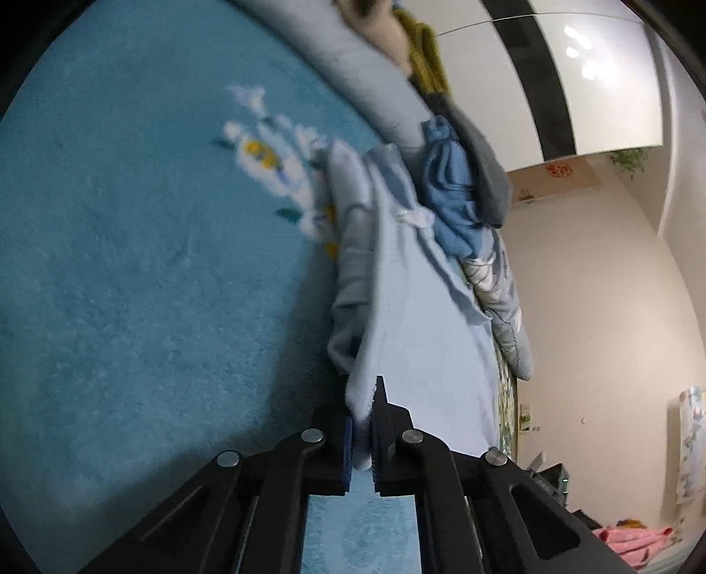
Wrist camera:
Do you think the pale blue garment located at <419, 309> or the blue cloth located at <450, 190> is closer to the camera?
A) the blue cloth
B) the pale blue garment

B

Which lies at the greater depth: the teal blanket located at <133, 265> or the folded sleeve located at <349, 265>?
A) the teal blanket
B) the folded sleeve

B

How far does the camera sit from the spot at <427, 183>?
A) 24.4 in
B) 2.6 in
C) 11.5 in
D) 5.4 in

C

How far off is the spot at <306, 192> from whoever took this picture?
A) 3.0 in
B) 5.8 in

B

Work out whether the spot at <451, 238> or the spot at <292, 376> is the more distant one.
A) the spot at <451, 238>
B) the spot at <292, 376>

A

